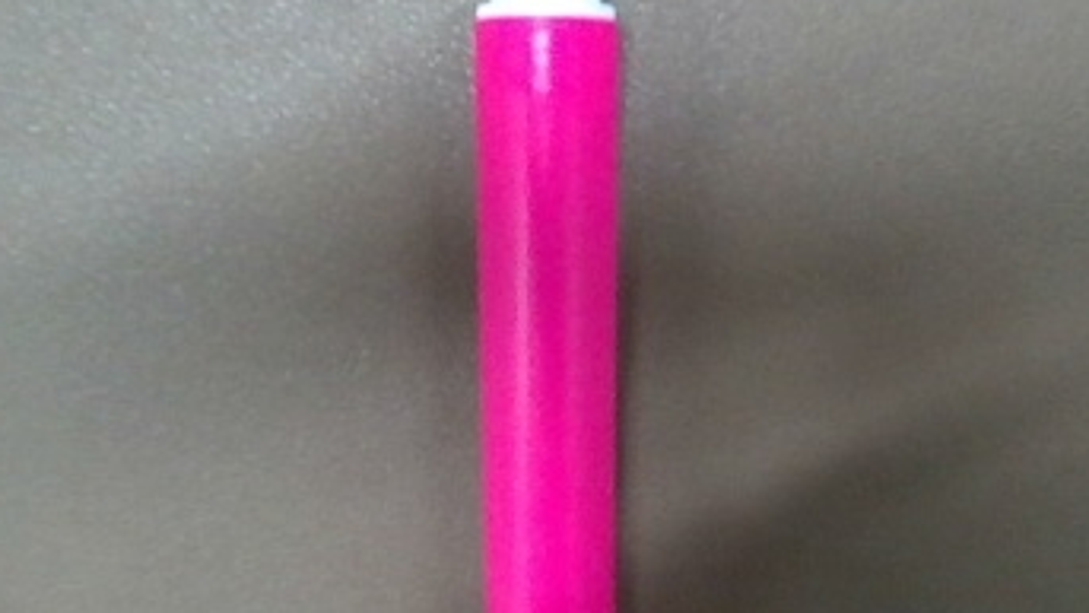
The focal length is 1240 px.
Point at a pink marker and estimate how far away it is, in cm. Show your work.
Position in the image: (547, 42)
Endpoints: (481, 389), (614, 389)
Apparent size = 614 - 481 = 133 px
True size ≈ 1.4 cm
Depth = focal length × true size / apparent size = 1240 × 1.4 / 133 = 13.1 cm
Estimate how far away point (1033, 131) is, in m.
0.14
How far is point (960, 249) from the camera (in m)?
0.14
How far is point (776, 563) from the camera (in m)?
0.15
